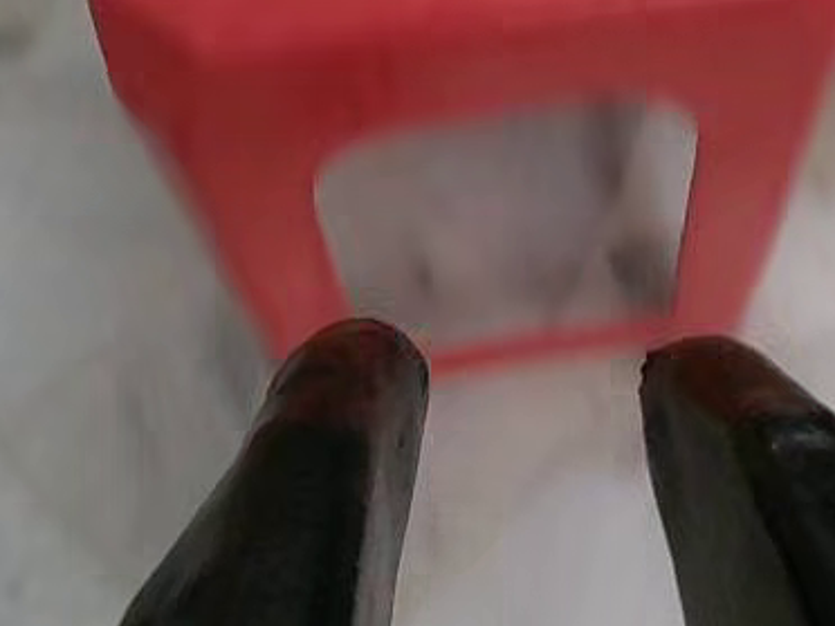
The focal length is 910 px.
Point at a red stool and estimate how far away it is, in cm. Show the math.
Location: (270, 37)
Edges: (113, 76), (827, 76)
Size in the image = 827 - 113 = 714 px
Actual size: about 25.4 cm
Distance = focal length * actual size / size in the image = 910 * 25.4 / 714 = 32.4 cm
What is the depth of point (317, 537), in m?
0.06
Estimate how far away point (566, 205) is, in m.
0.78
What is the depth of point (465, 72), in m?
0.30
